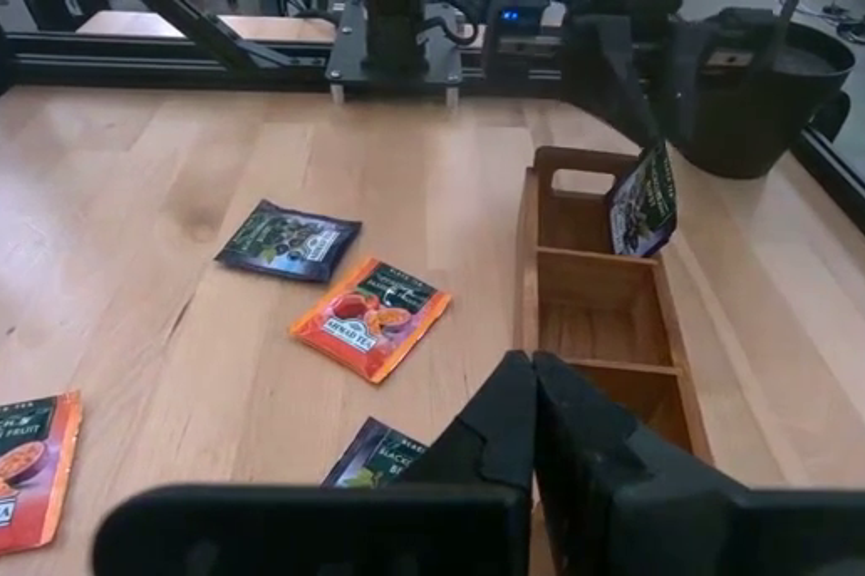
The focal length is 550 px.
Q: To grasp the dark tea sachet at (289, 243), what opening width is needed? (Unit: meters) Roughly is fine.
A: 0.07 m or so.
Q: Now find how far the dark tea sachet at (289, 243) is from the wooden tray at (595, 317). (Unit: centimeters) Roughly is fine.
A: That's roughly 20 cm.
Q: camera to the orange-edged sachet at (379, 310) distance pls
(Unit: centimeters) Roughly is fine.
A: Looks like 33 cm.
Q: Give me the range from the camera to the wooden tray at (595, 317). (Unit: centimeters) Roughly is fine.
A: Maybe 33 cm.
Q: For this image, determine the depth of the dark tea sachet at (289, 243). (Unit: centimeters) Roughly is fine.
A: 36 cm.
